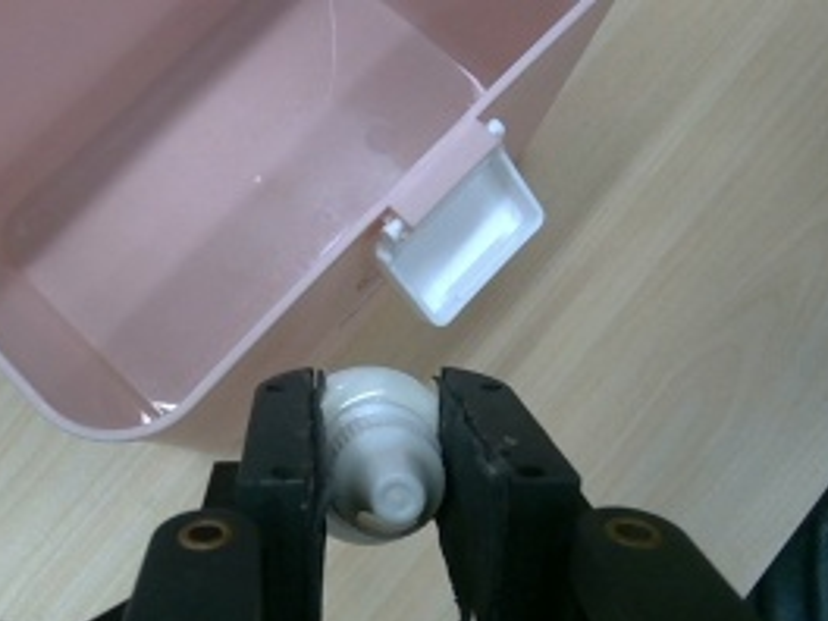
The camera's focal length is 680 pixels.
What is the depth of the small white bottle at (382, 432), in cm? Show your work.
True span ≈ 2.4 cm
Opposite edges: (380, 367), (386, 539)
Span in the image = √((386 - 380)² + (539 - 367)²) = 172 px
Depth = focal length · true span / span in the image = 680 · 2.4 / 172 = 9.5 cm
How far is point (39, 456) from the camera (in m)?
0.285
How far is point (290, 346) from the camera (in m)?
0.201
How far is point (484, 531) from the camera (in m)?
0.076
